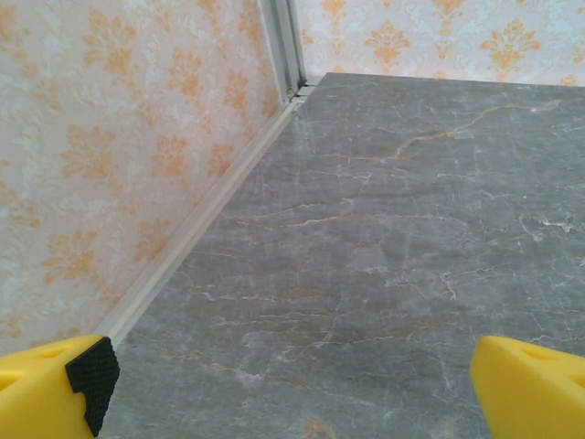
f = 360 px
Q1. Which is nearer to the camera, would you say: pixel (x=474, y=54) or pixel (x=478, y=167)? Reply in plain English.
A1. I'd say pixel (x=478, y=167).

Q2. Work out how far pixel (x=272, y=346) is from the camera's viewpoint. Reply in plain English.
A2. 26.6 centimetres or so.

Q3. For this photo, is pixel (x=460, y=46) or pixel (x=135, y=99) closer to the camera? Reply in plain English.
A3. Pixel (x=135, y=99) is nearer the lens.

